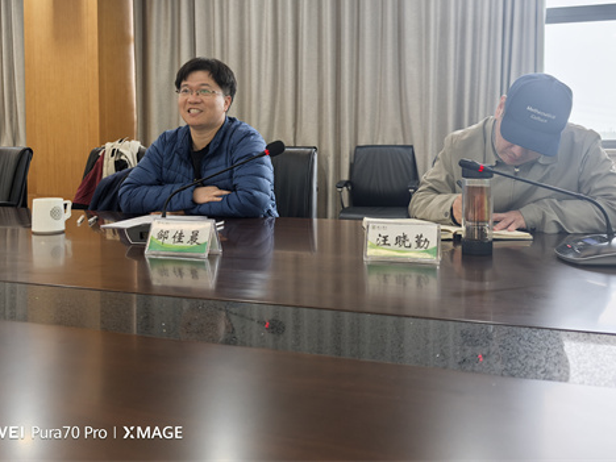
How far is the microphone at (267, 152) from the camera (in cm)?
150.3
